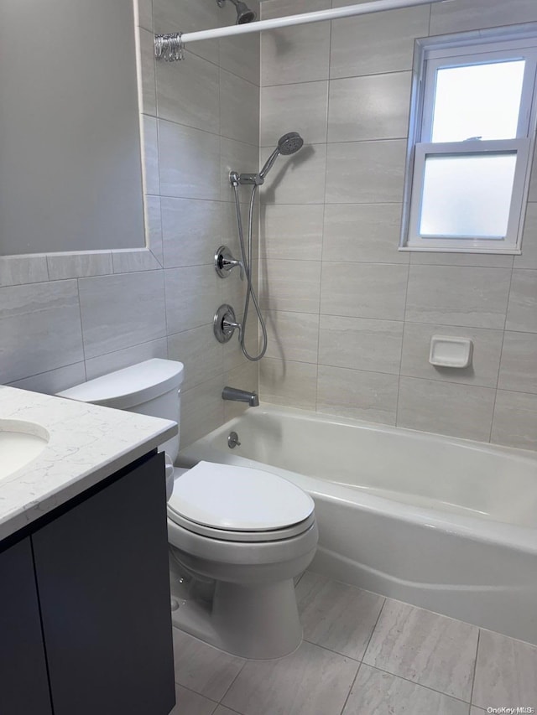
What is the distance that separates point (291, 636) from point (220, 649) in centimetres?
23

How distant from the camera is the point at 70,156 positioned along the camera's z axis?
4.56 feet

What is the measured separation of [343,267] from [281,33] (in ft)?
3.45

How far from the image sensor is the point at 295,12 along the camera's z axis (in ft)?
7.01

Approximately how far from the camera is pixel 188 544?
4.66 feet

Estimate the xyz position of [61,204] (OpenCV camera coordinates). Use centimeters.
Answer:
(-58, -43, 138)

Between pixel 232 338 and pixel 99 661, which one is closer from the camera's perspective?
pixel 99 661

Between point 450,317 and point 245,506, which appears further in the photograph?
point 450,317

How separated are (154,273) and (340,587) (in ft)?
4.35

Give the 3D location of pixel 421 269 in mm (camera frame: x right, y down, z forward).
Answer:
(656, -378, 2121)

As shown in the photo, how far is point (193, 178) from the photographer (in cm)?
189

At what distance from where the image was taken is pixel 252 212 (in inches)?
86.1

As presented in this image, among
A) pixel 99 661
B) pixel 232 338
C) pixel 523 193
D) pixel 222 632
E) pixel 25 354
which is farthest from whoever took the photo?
pixel 232 338

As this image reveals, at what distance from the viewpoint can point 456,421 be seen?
86.4 inches

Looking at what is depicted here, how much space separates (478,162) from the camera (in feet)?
6.68

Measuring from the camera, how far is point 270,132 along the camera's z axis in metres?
2.30

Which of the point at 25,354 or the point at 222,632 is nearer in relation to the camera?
the point at 25,354

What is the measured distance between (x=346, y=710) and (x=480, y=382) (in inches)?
53.0

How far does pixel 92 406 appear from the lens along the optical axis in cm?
107

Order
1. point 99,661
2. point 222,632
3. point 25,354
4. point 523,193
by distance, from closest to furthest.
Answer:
point 99,661 < point 25,354 < point 222,632 < point 523,193

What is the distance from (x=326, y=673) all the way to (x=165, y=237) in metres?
1.51

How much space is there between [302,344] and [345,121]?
1.02m

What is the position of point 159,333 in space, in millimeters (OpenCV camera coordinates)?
(-401, -89, 1812)
